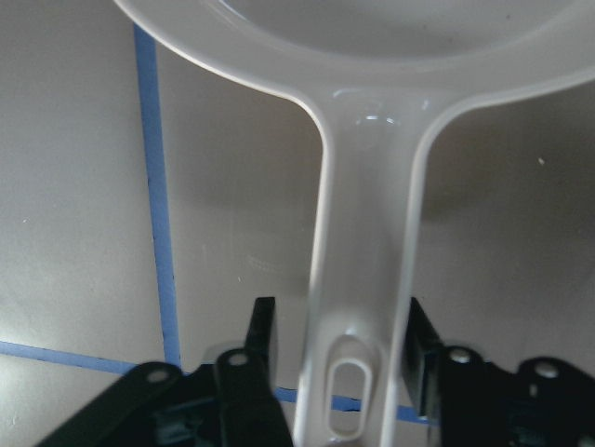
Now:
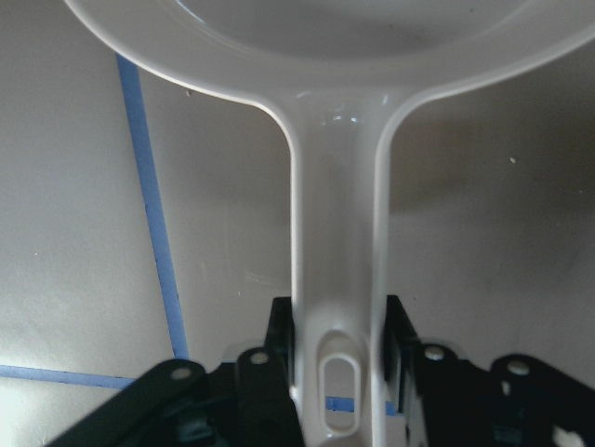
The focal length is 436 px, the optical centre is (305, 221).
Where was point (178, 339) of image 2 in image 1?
[169, 322]
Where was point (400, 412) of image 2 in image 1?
[422, 414]
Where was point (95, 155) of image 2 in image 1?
[98, 120]
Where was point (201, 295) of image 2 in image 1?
[198, 278]
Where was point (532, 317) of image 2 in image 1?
[541, 326]
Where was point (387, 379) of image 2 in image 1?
[407, 382]
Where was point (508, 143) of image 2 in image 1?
[537, 144]
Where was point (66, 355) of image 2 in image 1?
[47, 331]
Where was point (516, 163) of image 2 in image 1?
[543, 165]
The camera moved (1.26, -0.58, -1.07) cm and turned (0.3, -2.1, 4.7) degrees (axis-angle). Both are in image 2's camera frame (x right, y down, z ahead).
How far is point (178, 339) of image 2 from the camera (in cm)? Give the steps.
Same point in image 1: (169, 322)
Lens distortion: small
Without the rotation = (169, 322) rotated by (-0.3, 2.1, -4.7) degrees = (195, 333)
Shift in x = 195 − 178 = 17 px
Pixels from centre = 195 − 305 = -110 px
Depth = (focal length × move right − pixels from centre × move ahead) ÷ shift = (436 × 1.26 − (-110) × (-1.07)) ÷ 17 = (549.36 − 117.7) ÷ 17 = 431.66 ÷ 17 = 25.4 cm
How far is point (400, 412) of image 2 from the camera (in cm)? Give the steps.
Same point in image 1: (422, 414)
Lens distortion: small
Without the rotation = (422, 414) rotated by (-0.3, 2.1, -4.7) degrees = (455, 408)
Shift in x = 455 − 400 = 55 px
Pixels from centre = 455 − 305 = 150 px
Depth = (focal length × move right − pixels from centre × move ahead) ÷ shift = (436 × 1.26 − 150 × (-1.07)) ÷ 55 = (549.36 − (-160.5)) ÷ 55 = 709.86 ÷ 55 = 12.9 cm
